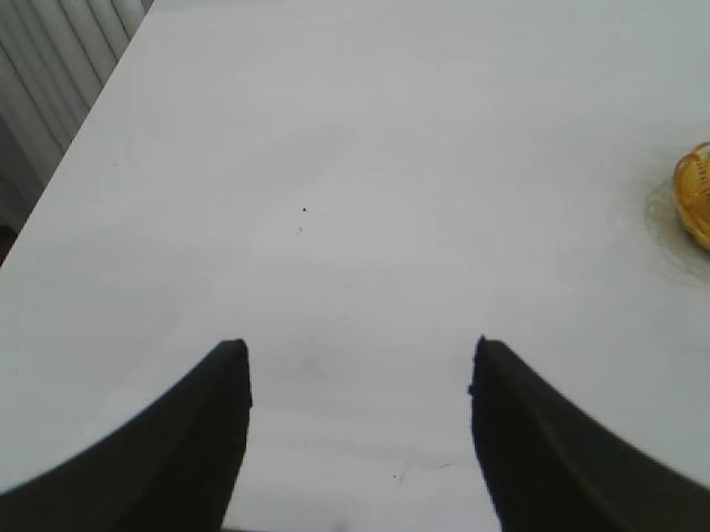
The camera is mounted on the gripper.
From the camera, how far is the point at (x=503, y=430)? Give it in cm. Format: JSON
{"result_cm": 10.3}
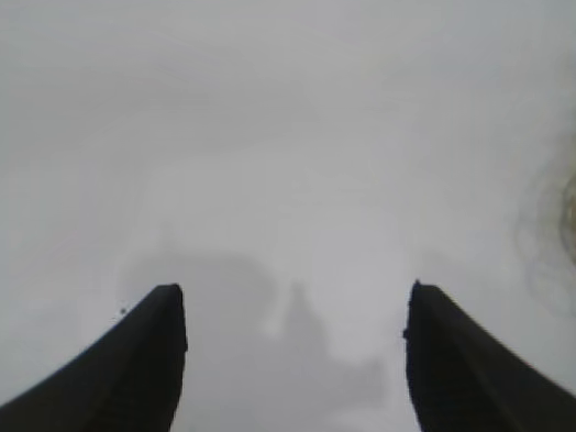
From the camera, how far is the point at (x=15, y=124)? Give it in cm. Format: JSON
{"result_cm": 36.7}
